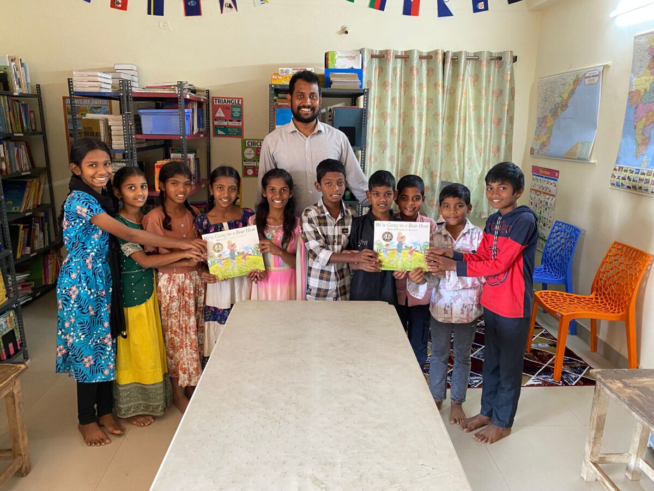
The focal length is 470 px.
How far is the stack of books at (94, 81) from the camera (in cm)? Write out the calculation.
Edges: (72, 81), (112, 82)
Physical span ~ 30.5 cm
Span in pixels = sqrt((112 - 72)**2 + (82 - 81)**2) = 40 px
Depth = focal length * physical span / span in pixels = 470 * 30.5 / 40 = 358.4 cm
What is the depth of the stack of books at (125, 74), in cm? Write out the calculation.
Edges: (116, 63), (116, 90)
Physical span ~ 23.2 cm
Span in pixels = 90 - 63 = 27 px
Depth = focal length * physical span / span in pixels = 470 * 23.2 / 27 = 403.9 cm
